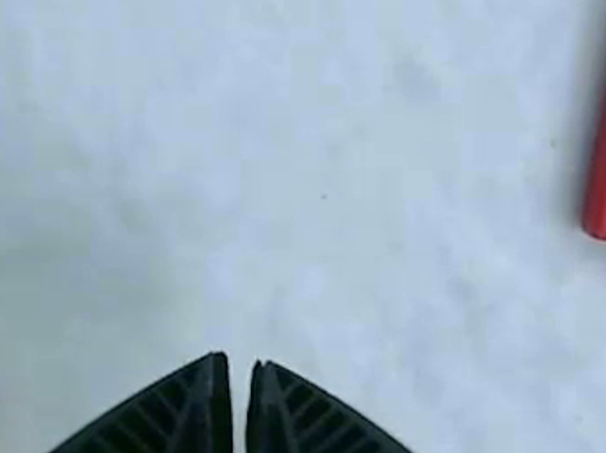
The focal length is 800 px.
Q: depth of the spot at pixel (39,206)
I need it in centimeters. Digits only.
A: 15.1
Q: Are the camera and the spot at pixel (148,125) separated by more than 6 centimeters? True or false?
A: true
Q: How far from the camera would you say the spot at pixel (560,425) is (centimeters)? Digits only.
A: 15.5
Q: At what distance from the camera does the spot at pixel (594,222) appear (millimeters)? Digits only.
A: 139
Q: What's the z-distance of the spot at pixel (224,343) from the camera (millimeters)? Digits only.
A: 156
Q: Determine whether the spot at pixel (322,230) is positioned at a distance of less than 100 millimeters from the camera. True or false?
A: false
